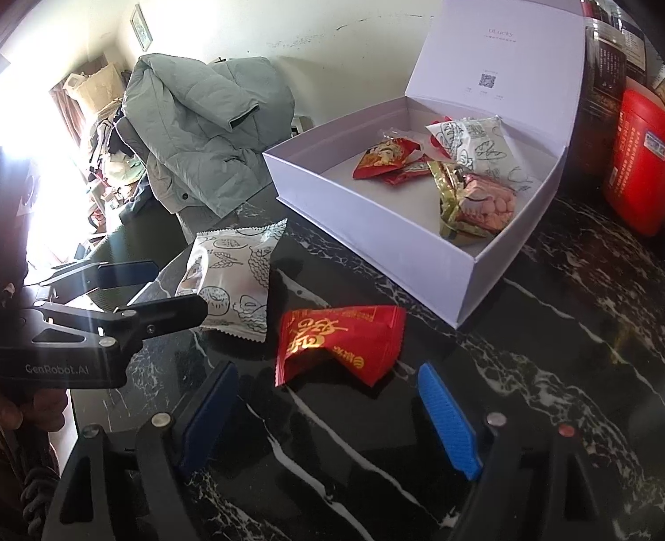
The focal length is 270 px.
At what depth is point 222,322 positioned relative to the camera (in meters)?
0.16

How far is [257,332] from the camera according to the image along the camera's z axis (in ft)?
0.53

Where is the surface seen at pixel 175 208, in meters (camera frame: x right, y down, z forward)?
(-0.442, -0.182, 0.664)

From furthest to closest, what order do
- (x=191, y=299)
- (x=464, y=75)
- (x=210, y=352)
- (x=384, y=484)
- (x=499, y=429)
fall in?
(x=464, y=75)
(x=210, y=352)
(x=191, y=299)
(x=384, y=484)
(x=499, y=429)

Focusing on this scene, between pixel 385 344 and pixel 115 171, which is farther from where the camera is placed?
pixel 115 171

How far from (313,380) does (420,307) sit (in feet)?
0.27

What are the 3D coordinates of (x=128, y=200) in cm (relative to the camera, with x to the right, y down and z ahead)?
(-148.6, -54.1, 153.7)

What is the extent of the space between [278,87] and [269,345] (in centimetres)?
79.6

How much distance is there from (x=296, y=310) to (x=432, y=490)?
5.48 inches

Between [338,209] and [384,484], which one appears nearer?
[384,484]

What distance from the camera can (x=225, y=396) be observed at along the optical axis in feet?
0.32

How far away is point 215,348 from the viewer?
0.594ft

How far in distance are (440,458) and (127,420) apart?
0.752ft

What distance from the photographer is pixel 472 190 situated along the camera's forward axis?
15.9cm

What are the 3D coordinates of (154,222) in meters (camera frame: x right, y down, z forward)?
(-0.615, -0.177, 0.790)

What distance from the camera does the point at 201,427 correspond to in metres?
0.07

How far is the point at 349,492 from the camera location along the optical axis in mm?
105

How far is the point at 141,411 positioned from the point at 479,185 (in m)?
0.30

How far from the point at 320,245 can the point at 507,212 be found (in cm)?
15.0

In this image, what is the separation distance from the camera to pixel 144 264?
0.18 meters

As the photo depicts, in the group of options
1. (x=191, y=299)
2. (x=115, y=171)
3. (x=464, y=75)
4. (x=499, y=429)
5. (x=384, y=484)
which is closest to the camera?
(x=499, y=429)

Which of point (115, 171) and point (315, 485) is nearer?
point (315, 485)

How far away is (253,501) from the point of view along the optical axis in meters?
0.11
